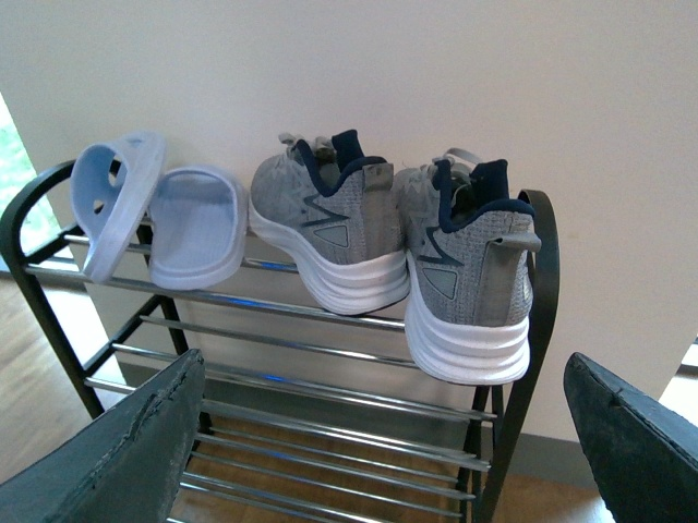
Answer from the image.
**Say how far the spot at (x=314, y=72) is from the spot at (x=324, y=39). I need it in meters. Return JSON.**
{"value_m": 0.036}

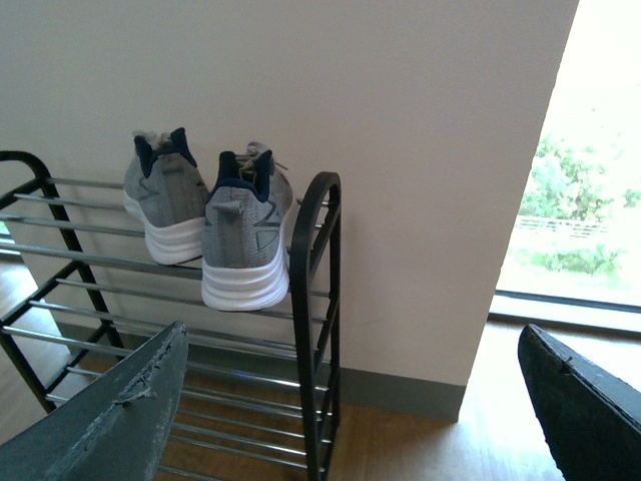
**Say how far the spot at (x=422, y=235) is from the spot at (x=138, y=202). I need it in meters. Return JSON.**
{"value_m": 0.393}

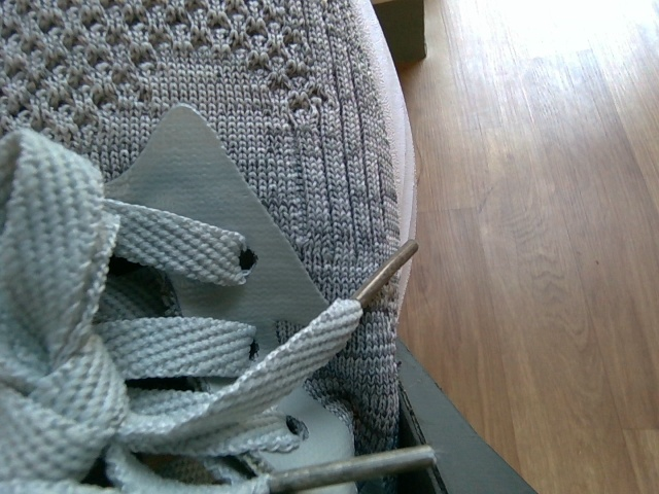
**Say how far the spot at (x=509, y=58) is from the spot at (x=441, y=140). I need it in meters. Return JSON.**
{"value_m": 0.189}

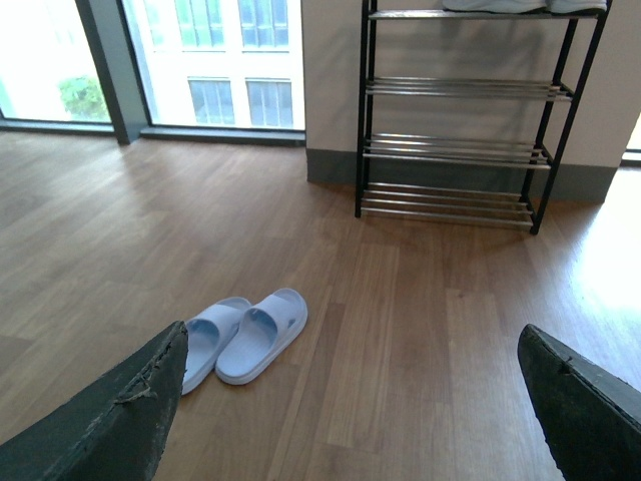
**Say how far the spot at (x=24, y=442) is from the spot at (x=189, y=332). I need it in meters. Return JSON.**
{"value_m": 0.758}

